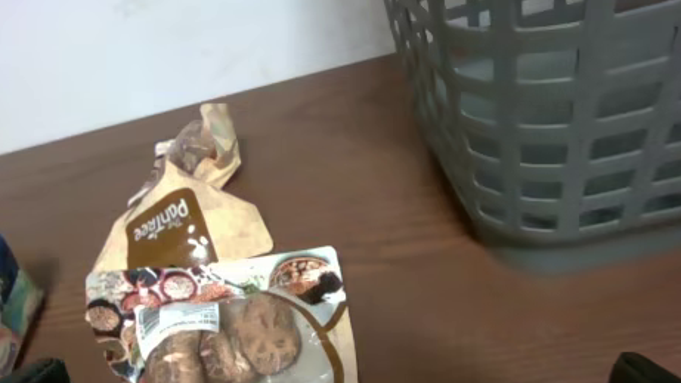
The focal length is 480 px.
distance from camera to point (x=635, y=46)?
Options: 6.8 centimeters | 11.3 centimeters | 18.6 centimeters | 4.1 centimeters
18.6 centimeters
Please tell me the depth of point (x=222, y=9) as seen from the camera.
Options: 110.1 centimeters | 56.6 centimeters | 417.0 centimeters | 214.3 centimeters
56.6 centimeters
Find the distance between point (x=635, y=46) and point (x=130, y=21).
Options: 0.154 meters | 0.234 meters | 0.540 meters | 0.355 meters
0.540 meters
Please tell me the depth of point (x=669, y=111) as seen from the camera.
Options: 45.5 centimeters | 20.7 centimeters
20.7 centimeters
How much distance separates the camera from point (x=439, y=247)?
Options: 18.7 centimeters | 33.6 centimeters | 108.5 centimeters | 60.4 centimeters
33.6 centimeters
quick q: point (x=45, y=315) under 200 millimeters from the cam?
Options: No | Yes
No
